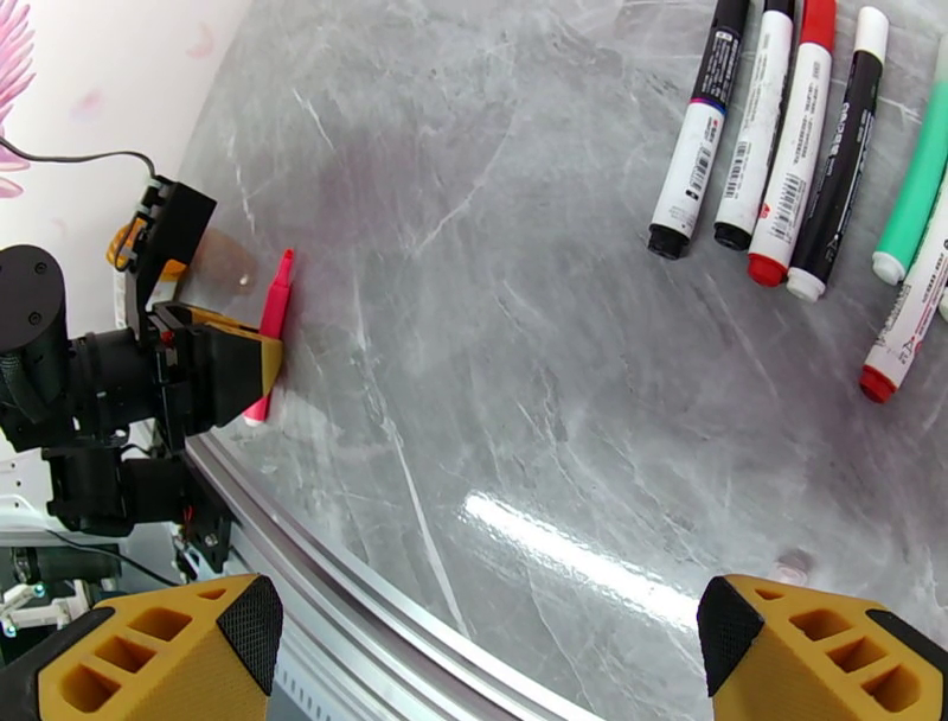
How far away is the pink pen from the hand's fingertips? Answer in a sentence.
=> The pink pen sits 0.278m from the gripper's fingertips.
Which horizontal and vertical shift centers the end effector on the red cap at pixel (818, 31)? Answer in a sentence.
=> To face the red cap at pixel (818, 31) head-on, the hand should translate 0.133m to the right and 0.146m up.
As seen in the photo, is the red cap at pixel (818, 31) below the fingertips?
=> No.
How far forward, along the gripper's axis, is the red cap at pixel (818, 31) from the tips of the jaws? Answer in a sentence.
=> To be level with the red cap at pixel (818, 31), the gripper must still advance 0.121m.
